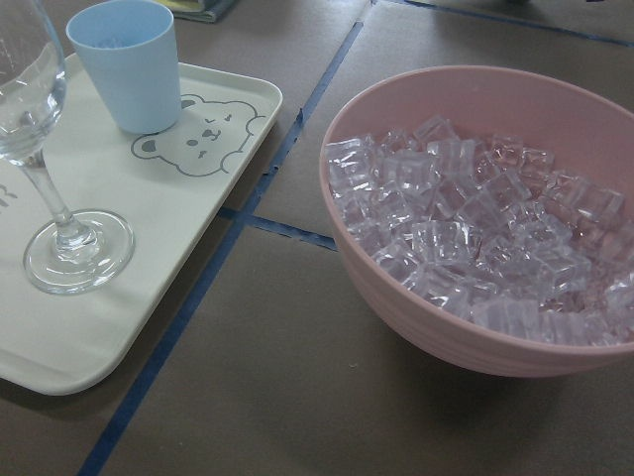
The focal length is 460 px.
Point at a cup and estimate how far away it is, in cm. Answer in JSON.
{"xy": [127, 64], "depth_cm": 33.4}
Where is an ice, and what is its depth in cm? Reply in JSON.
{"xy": [475, 229], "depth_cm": 28.1}
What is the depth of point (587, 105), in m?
0.284
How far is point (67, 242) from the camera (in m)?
0.302
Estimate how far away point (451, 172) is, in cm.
28.9
